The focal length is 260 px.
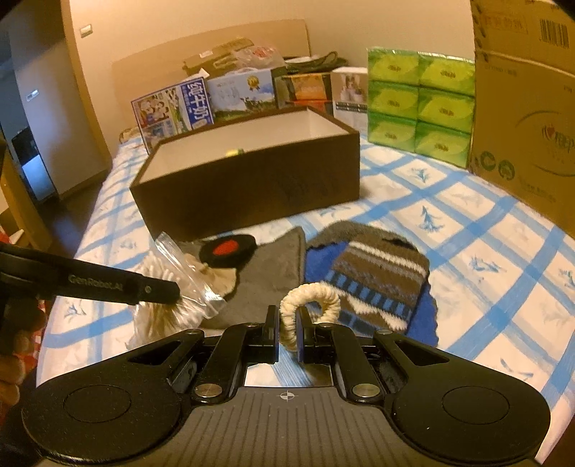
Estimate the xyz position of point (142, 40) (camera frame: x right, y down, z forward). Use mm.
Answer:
(-905, -1292, 1104)

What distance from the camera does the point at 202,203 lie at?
1.209ft

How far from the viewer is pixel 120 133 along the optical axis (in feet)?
4.589

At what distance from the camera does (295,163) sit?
1.201 feet

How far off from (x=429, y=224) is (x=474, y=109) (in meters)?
0.306

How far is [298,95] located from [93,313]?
2.640ft

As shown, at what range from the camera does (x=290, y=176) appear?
1.235ft

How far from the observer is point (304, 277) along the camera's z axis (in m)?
0.295

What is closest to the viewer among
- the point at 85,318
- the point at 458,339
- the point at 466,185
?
the point at 458,339

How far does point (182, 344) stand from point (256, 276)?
9.22 inches

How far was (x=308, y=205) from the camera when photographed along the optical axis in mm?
416

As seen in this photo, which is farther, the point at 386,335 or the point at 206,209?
the point at 206,209

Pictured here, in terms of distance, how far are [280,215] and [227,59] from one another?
4.203ft

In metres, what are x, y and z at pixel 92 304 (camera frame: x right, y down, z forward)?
(-0.297, 0.086, 0.324)

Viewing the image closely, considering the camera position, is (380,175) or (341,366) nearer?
(341,366)

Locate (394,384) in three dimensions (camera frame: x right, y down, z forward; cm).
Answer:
(3.0, 3.8, 6.4)

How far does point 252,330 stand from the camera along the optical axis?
0.094 m

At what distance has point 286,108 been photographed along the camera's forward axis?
533mm

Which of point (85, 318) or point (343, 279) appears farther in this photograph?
point (85, 318)

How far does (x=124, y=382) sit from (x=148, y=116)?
99.7cm

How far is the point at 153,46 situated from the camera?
1138mm

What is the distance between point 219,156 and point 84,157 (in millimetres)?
2706

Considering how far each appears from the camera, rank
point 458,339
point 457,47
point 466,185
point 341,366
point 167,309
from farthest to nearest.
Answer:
point 457,47 > point 466,185 > point 458,339 > point 167,309 > point 341,366
